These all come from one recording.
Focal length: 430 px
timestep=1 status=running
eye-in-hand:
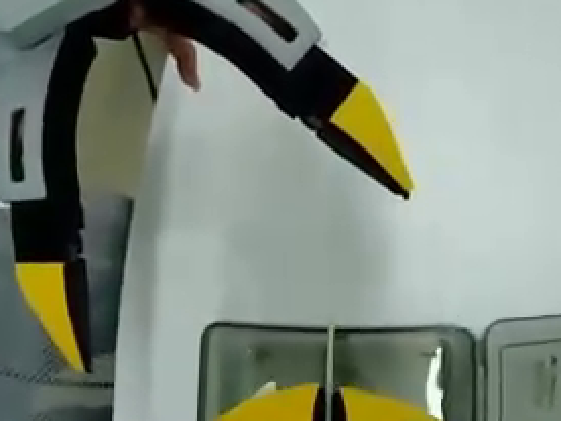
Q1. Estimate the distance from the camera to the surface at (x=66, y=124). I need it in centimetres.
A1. 14.7 centimeters

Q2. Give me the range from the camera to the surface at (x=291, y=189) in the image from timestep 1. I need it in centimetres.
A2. 24.6 centimeters

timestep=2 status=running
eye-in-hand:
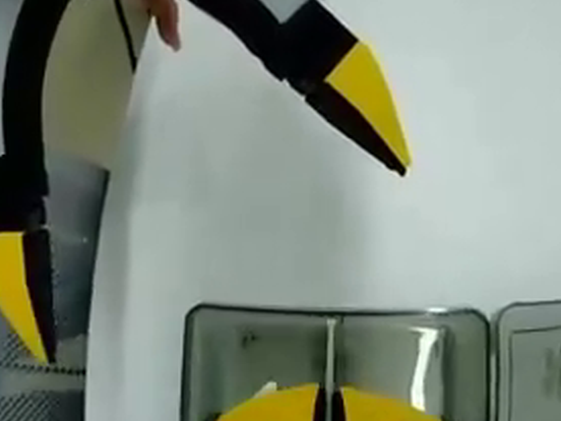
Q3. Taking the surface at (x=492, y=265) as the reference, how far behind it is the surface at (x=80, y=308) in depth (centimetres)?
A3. 5.0 centimeters

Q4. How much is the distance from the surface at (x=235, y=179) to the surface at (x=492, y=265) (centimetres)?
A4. 13.9 centimeters

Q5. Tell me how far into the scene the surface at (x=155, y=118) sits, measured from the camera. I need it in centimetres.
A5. 25.1 centimeters

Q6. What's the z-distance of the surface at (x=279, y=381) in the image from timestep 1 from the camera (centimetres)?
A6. 17.0 centimeters

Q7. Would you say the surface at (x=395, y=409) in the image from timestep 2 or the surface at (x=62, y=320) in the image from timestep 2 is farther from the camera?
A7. the surface at (x=62, y=320) in the image from timestep 2

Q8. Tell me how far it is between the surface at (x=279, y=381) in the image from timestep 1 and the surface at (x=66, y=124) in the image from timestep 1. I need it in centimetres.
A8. 13.2 centimeters

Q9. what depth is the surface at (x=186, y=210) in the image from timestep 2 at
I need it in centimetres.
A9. 22.8 centimeters

